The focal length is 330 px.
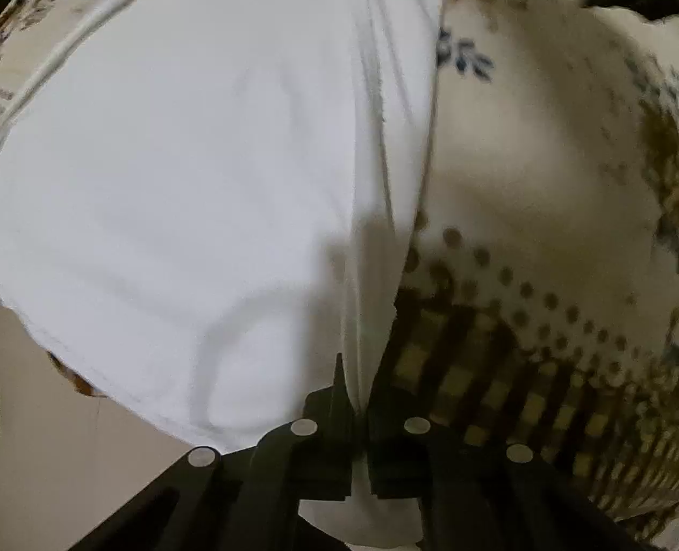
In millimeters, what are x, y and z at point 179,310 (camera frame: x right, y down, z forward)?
(-78, 17, 147)

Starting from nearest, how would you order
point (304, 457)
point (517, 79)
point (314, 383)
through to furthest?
1. point (304, 457)
2. point (314, 383)
3. point (517, 79)

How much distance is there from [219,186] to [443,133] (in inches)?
4.60

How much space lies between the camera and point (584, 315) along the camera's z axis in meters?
0.146

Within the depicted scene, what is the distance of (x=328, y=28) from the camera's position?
15.9 centimetres

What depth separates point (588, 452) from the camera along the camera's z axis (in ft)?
0.446

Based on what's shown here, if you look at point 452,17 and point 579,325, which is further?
point 452,17

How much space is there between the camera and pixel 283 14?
0.165m

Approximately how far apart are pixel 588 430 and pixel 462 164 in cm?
17.3

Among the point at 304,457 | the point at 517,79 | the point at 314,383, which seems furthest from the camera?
the point at 517,79

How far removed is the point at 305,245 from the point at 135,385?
0.118 m

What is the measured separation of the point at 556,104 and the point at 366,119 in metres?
0.143

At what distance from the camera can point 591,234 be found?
15.2 cm

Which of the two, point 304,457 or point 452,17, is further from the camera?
point 452,17

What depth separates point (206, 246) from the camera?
148 mm

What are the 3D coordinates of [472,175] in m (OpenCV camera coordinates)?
(0.067, -0.051, 0.151)

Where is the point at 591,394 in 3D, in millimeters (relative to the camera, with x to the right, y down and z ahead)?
(146, 70, 141)

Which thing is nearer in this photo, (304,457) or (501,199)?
(304,457)

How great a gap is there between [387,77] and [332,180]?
0.066 meters

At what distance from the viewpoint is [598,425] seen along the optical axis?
0.453 feet

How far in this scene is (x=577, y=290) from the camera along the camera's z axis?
0.147 metres

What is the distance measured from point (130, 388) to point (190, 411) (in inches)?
1.53

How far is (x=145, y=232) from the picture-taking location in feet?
0.488
